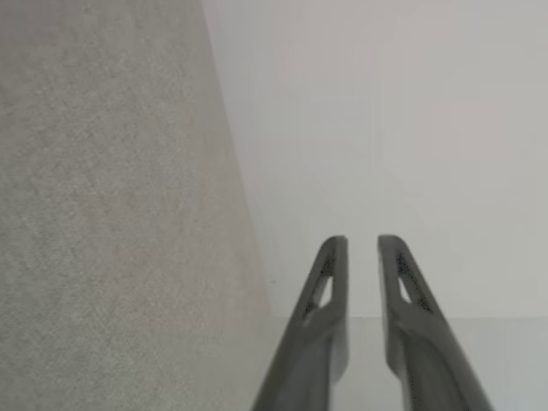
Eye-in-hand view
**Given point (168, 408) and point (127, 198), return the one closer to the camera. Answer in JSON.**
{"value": "point (127, 198)"}

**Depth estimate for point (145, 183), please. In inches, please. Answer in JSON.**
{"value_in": 11.5}

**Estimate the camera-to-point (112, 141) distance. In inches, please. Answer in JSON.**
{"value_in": 10.2}

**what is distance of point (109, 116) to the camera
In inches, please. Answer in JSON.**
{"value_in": 10.1}

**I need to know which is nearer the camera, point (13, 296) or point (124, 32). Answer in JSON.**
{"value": "point (13, 296)"}

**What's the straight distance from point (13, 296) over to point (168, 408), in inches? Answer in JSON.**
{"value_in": 6.3}

